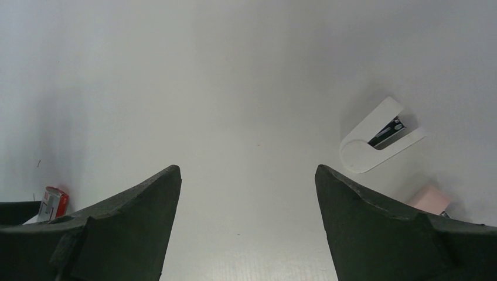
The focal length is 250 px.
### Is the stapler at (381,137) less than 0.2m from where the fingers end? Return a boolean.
True

